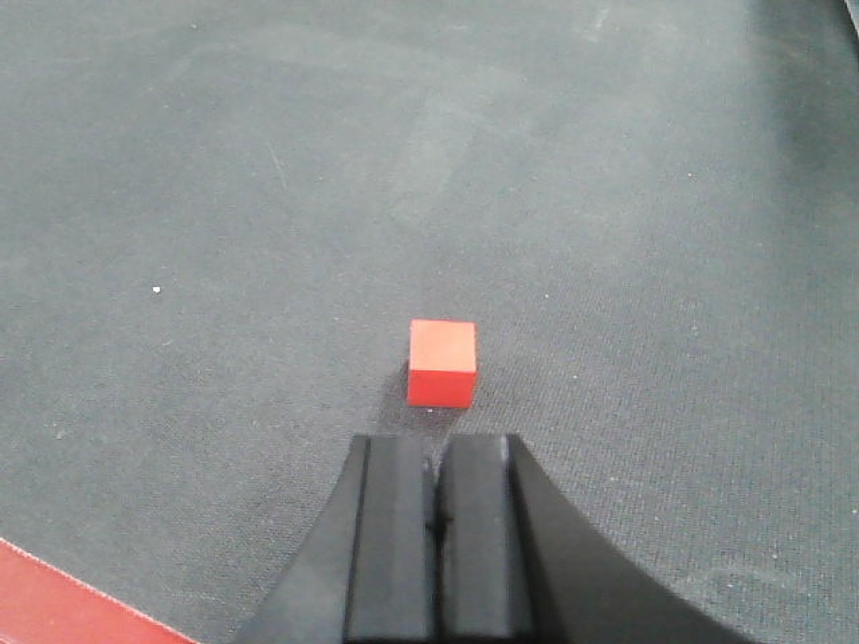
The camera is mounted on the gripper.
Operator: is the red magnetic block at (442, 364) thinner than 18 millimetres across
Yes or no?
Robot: no
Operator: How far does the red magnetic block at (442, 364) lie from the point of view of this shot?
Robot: 345 millimetres
